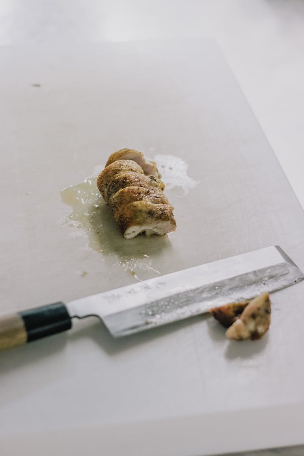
the black handle ferrule distance from viewpoint	0.573 m.
point-to-point distance the chicken slice located at (145, 219)–the black handle ferrule located at (46, 320)	0.142 m.
the chicken slice located at (145, 219) camera depth	0.660 m.
depth of point (193, 198)	0.731 m.
lens-to-point (20, 378) distance	0.568 m.
